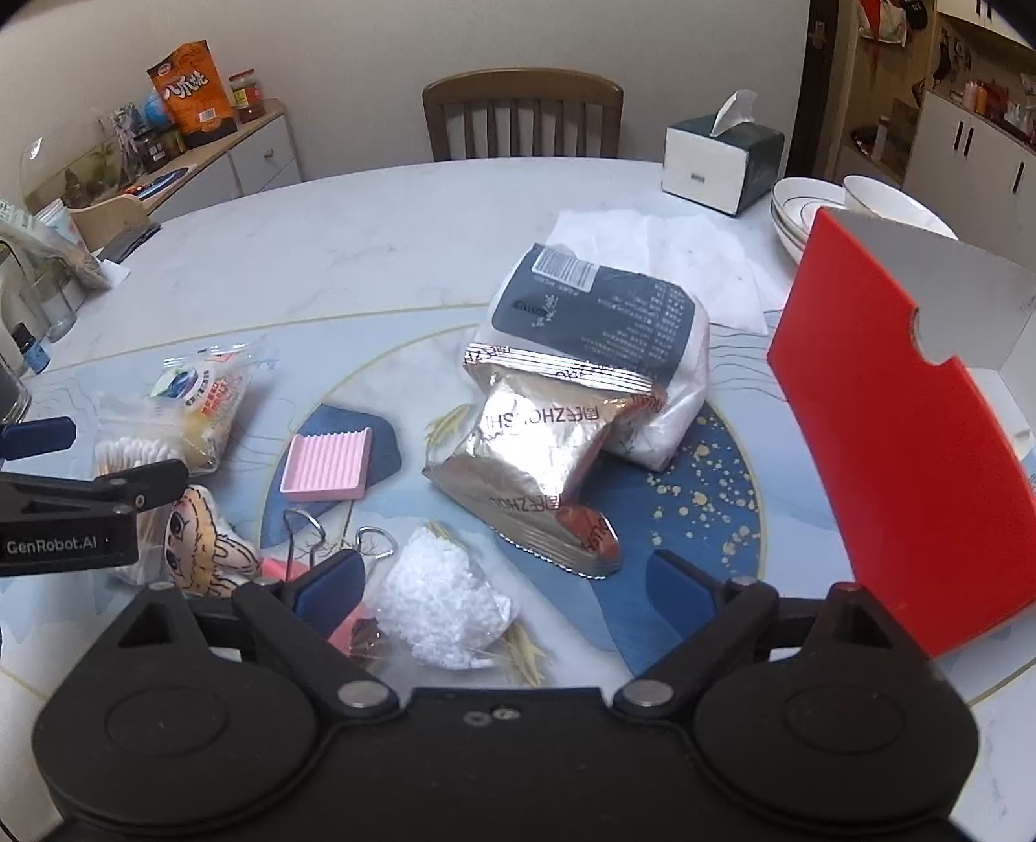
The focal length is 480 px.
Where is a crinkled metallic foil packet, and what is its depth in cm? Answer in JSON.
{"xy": [548, 413], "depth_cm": 19.1}
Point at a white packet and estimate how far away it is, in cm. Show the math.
Location: (566, 305)
Edges: (499, 288), (703, 402)
Span in the image = √((703 - 499)² + (402 - 288)²) = 234 px
True span ≈ 11.3 cm
Depth = focal length · true span / span in the image = 480 · 11.3 / 234 = 23.2 cm
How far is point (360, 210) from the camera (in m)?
0.43
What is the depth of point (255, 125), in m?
0.79
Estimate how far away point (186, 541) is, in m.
0.17
